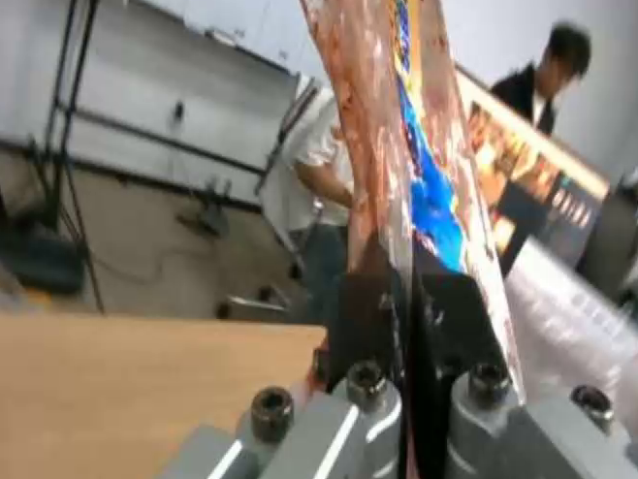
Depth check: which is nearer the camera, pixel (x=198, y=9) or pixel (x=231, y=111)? Pixel (x=198, y=9).
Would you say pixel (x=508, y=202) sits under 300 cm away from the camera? Yes.
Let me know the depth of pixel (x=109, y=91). 302 cm.
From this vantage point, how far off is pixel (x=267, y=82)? 361 cm.
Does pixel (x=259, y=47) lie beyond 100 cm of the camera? Yes.
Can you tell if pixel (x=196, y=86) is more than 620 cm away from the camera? No.
